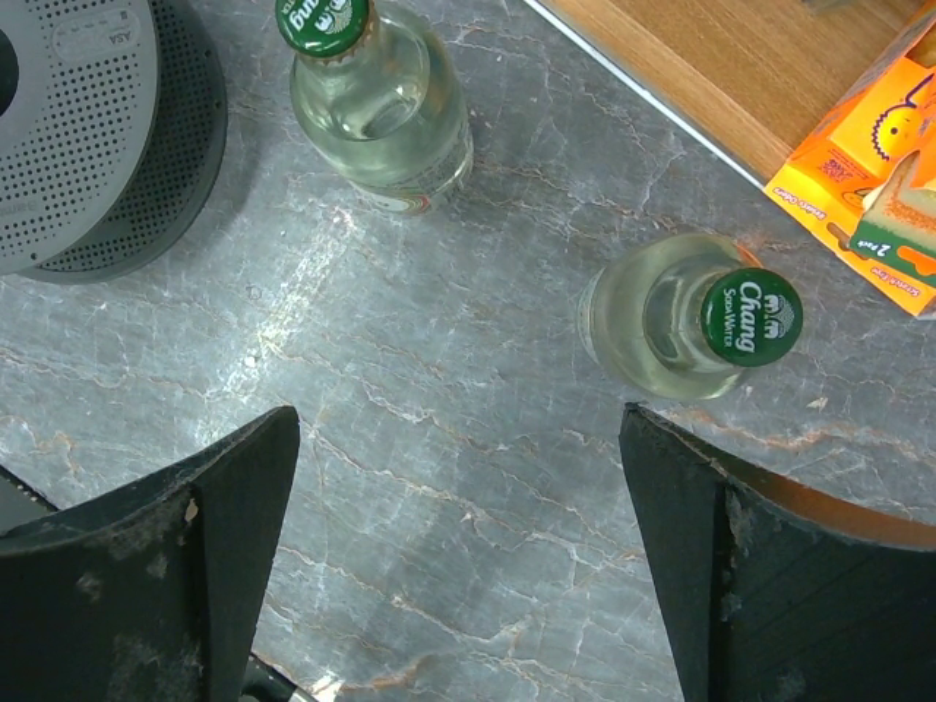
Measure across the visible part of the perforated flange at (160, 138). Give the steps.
Physical span: about 16.1 cm
Edges: (93, 281), (208, 36)
Apparent span = sqrt((208 - 93)^2 + (281 - 36)^2) = 271 px
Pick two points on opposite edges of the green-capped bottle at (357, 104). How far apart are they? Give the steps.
Physical span: about 6.2 cm
Edges: (298, 116), (459, 86)
Apparent span = sqrt((459 - 298)^2 + (116 - 86)^2) = 164 px
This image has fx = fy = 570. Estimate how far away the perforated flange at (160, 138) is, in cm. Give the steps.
Depth = focal length * physical span / apparent span = 570 * 16.1 / 271 = 33.9 cm
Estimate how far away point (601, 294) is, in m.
0.23
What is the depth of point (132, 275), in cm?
34.3
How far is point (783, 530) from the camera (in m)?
0.08
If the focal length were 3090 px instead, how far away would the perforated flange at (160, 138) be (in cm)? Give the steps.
Depth = focal length * physical span / apparent span = 3090 * 16.1 / 271 = 183.6 cm
